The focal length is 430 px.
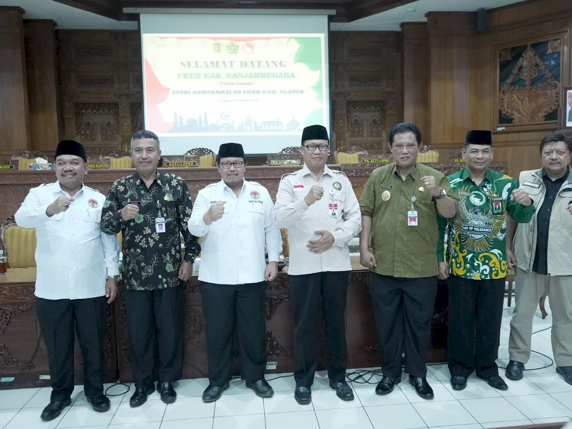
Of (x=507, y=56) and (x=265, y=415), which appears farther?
(x=507, y=56)

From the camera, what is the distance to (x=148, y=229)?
8.41 feet

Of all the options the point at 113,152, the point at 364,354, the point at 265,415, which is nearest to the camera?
the point at 265,415

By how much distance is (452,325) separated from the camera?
2.72m

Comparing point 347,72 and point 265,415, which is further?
point 347,72

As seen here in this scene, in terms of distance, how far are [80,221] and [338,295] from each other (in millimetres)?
1578

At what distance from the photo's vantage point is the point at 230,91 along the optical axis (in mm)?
7624

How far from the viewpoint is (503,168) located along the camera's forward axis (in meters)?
5.64

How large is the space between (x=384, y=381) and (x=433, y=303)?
1.90ft

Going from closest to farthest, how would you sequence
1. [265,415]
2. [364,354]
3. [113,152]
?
[265,415] → [364,354] → [113,152]

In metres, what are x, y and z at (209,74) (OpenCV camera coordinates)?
(-1.34, -2.46, 7.60)

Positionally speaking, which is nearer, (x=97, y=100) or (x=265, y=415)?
(x=265, y=415)

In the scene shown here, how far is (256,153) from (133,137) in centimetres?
524

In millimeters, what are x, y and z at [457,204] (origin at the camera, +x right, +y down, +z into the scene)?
(1060, -63, 2613)

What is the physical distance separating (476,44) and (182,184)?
7432mm

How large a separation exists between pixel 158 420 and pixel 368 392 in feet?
4.09

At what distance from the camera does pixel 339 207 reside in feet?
8.60

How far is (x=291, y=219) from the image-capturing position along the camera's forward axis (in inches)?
96.4

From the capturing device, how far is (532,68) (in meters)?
7.42

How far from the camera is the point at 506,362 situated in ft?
9.90

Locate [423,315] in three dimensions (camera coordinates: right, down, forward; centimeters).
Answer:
(84, 61, 257)

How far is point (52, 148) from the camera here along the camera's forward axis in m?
8.26

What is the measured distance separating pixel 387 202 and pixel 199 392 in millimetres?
1683
